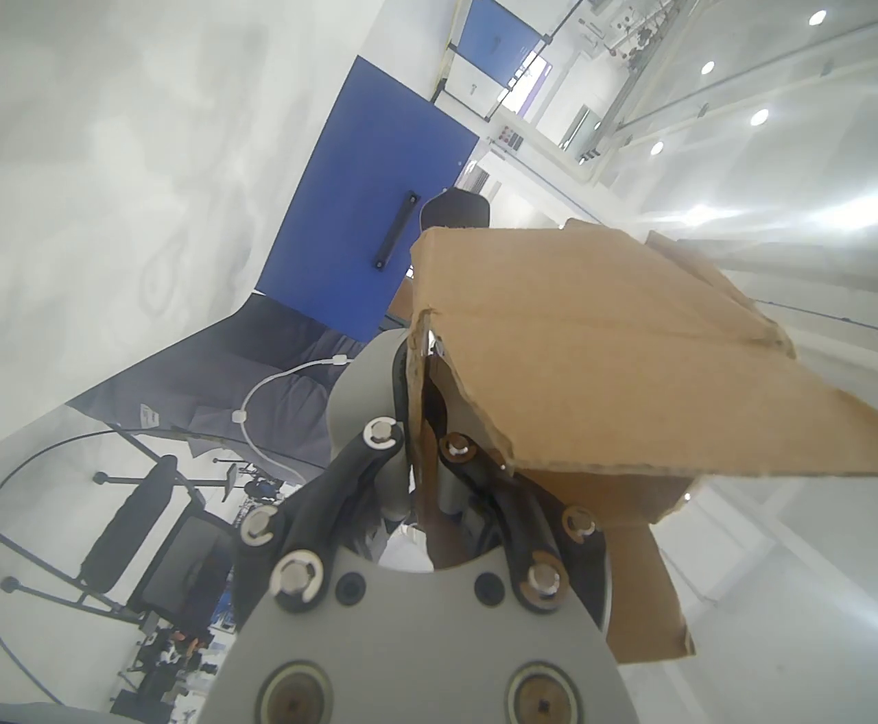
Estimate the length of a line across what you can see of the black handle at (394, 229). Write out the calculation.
Real size ≈ 13.9 cm
Edges: (375, 268), (414, 192)
Apparent size = sqrt((414 - 375)^2 + (268 - 192)^2) = 85 px
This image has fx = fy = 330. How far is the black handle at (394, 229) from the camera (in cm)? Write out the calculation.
Distance from the camera = focal length * real size / apparent size = 330 * 13.9 / 85 = 54.0 cm
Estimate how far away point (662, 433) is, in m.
0.072
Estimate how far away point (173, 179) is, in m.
0.208
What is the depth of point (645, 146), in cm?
519.8
